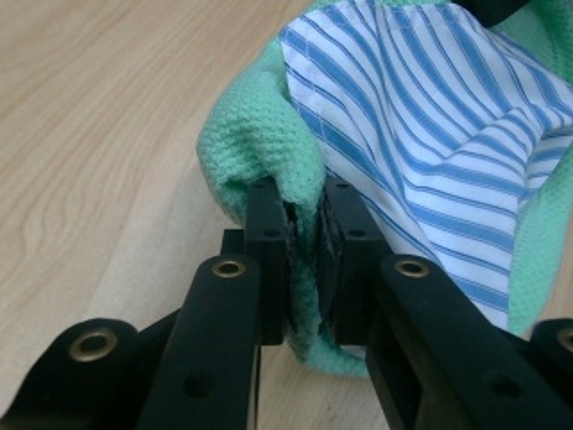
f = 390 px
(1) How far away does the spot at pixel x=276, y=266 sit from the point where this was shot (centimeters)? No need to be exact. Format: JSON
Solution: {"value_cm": 8}
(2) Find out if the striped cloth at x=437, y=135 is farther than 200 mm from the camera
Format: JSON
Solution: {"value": false}
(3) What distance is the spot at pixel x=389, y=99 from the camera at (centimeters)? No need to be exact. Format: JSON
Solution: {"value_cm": 12}
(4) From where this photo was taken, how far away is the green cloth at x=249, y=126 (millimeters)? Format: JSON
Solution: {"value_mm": 91}
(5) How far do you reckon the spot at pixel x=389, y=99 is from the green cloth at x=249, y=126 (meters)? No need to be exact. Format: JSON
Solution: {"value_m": 0.05}
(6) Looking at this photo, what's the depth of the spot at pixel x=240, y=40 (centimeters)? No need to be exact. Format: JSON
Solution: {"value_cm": 20}
